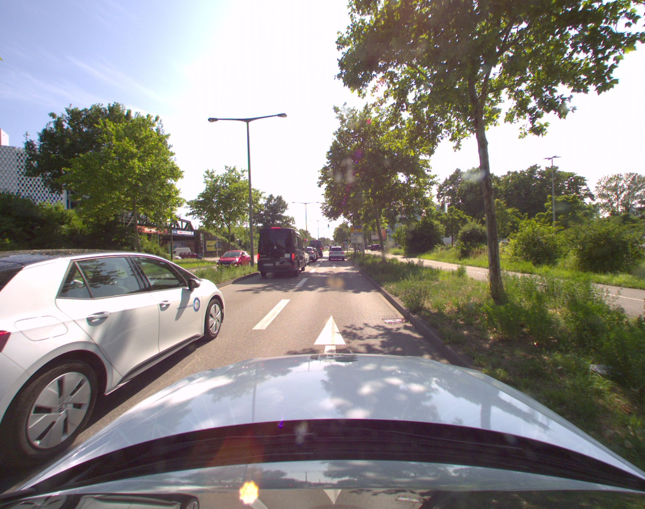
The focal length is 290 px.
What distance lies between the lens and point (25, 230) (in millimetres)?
27294

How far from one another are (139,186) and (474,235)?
26.1m

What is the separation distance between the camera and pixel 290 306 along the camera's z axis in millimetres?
7625

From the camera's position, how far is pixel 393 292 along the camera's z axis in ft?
27.3

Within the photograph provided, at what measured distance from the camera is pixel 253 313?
6.93 m

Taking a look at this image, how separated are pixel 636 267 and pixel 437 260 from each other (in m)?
16.3

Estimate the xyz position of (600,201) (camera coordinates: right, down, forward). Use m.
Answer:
(75.37, -14.05, 75.35)

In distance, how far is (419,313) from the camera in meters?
5.81

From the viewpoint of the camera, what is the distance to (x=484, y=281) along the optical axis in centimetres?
658

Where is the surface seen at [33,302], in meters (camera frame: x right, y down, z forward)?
(-2.13, 0.35, 2.20)

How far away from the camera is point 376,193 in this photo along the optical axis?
851 inches

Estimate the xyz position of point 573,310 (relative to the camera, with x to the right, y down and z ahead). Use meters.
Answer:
(3.39, 0.75, 3.82)

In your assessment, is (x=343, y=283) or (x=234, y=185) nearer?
(x=343, y=283)

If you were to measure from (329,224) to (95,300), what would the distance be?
53.6m

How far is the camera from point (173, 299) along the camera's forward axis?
3.78m

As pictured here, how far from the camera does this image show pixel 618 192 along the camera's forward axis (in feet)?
250

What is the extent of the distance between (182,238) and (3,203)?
1680 inches

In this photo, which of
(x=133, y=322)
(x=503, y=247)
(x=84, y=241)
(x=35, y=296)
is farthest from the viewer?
(x=84, y=241)

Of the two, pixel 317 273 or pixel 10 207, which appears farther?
pixel 10 207

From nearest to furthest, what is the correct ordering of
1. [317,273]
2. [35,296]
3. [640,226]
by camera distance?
[35,296]
[640,226]
[317,273]

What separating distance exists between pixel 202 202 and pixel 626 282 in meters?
37.3

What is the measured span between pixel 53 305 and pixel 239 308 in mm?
5178

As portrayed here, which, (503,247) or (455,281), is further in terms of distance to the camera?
(503,247)
